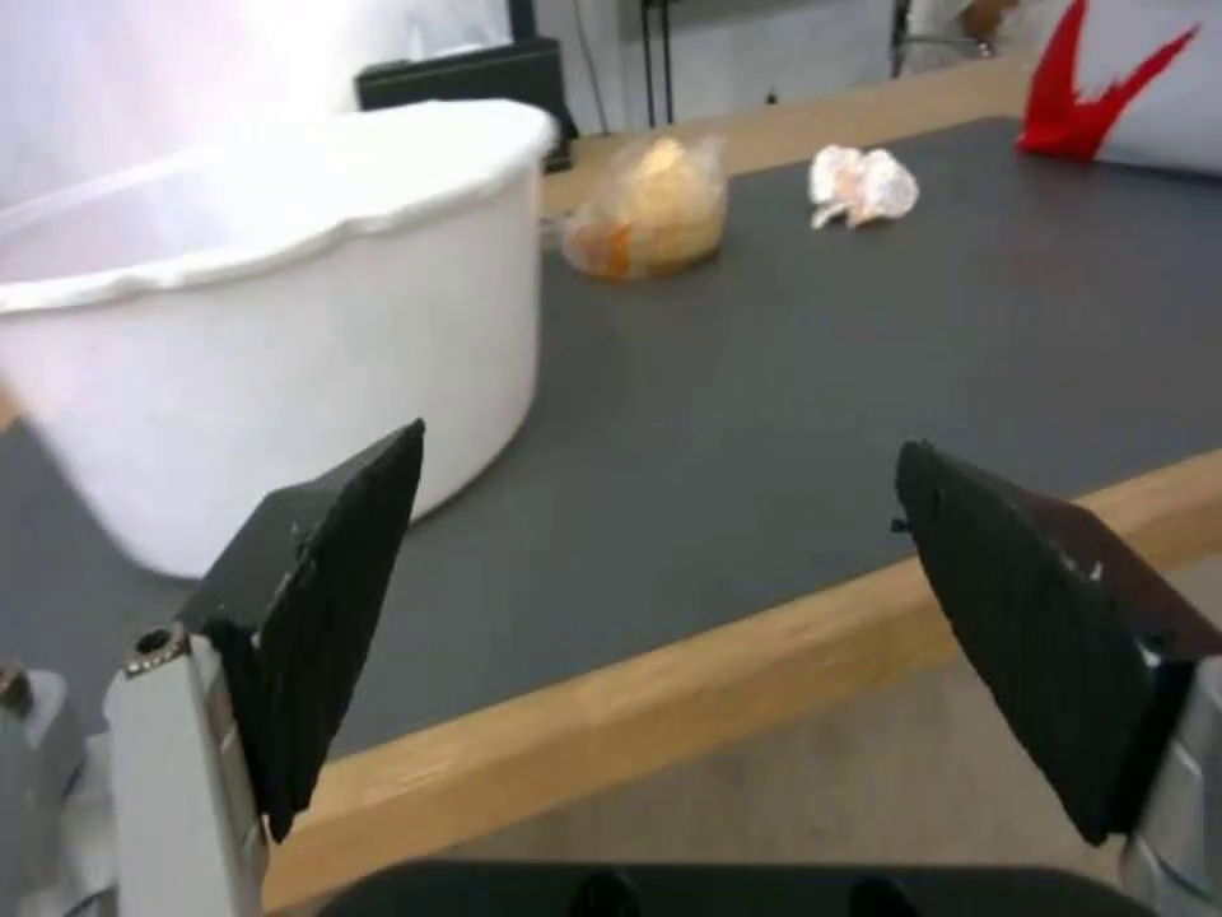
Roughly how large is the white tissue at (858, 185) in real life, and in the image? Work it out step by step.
Real size ≈ 6.9 cm
Edges: (808, 187), (915, 183)
Size in pixels = √((915 − 808)² + (187 − 183)²) = 107 px
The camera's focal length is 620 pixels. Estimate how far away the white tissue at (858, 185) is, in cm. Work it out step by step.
Distance from the camera = focal length × real size / size in pixels = 620 × 6.9 / 107 = 40.0 cm
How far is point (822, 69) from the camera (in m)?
3.409
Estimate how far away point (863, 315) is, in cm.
31.6
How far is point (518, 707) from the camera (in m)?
0.173
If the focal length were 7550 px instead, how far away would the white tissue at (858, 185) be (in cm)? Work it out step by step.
Distance from the camera = focal length × real size / size in pixels = 7550 × 6.9 / 107 = 486.9 cm
